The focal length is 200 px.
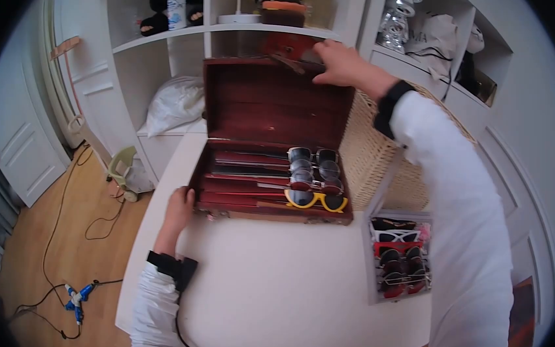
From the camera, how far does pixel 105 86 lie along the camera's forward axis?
1.454ft

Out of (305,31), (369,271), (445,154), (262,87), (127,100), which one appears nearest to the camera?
(445,154)

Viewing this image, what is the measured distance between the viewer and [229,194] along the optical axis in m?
0.45

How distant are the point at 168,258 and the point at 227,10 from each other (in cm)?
61.9

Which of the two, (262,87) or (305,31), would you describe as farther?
(262,87)

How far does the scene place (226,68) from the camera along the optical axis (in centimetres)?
53.2

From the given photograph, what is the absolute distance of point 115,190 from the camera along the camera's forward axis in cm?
123.7

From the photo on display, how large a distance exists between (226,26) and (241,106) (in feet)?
0.81

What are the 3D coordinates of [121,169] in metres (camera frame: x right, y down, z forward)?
(-1.069, -0.043, 1.071)

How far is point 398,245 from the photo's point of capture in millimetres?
376

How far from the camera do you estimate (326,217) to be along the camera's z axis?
400mm

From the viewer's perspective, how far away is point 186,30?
0.39m

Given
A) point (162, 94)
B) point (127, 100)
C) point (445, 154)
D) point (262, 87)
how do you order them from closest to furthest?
point (445, 154)
point (262, 87)
point (162, 94)
point (127, 100)

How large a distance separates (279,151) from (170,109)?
1.392 ft

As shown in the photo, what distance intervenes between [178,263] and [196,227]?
101 millimetres

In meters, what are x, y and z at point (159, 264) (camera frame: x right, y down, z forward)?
(-0.201, 0.151, 0.272)

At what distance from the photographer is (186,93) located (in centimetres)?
63.9

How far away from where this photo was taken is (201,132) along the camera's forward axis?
647 mm

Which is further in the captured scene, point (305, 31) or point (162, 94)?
point (162, 94)

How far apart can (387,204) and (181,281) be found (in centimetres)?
52.3

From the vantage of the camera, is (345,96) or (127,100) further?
(127,100)

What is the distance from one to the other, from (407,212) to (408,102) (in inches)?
13.71

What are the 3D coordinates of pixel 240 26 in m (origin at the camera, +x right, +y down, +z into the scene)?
(-0.094, -0.369, 0.399)
